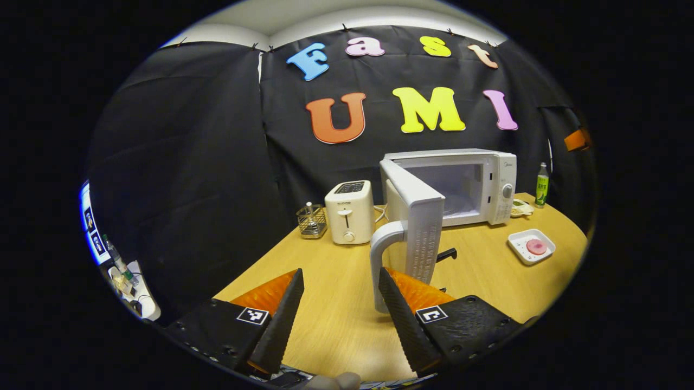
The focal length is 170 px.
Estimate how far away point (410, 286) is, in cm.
10.7
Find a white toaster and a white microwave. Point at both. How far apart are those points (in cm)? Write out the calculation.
White toaster: pixel (348, 198), depth ≈ 45.8 cm
White microwave: pixel (470, 174), depth ≈ 48.0 cm
Gap in the image plane ≈ 43.4 cm
Depth gap = 48.0 − 45.8 = 2.2 cm
Straight-line distance = √(gap in the image plane² + depth gap²) = √(43.4² + 2.2²) = 43.5 cm
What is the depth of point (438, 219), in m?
0.127
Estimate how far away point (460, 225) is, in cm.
47.3
